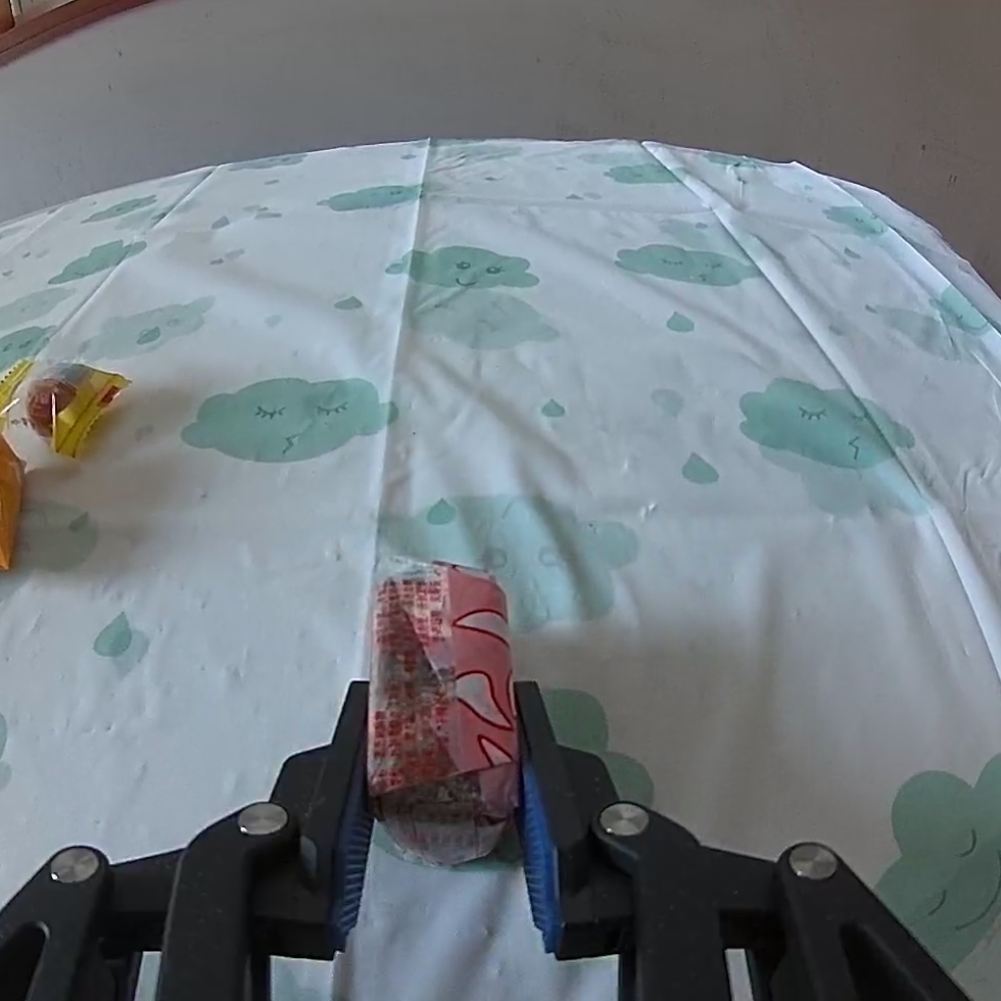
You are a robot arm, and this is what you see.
Input: I'd like to know the width of the pink snack packet at 442,742.
Output: 2.4 centimetres
Input: what is distance of the small yellow packet at 56,399 to the camera
1: 39.3 centimetres
2: 19.1 centimetres
3: 81.0 centimetres
Output: 2
Input: Looking at this photo, what's the depth of the pink snack packet at 442,742?
1: 18.7 centimetres
2: 9.4 centimetres
3: 4.8 centimetres
Output: 2
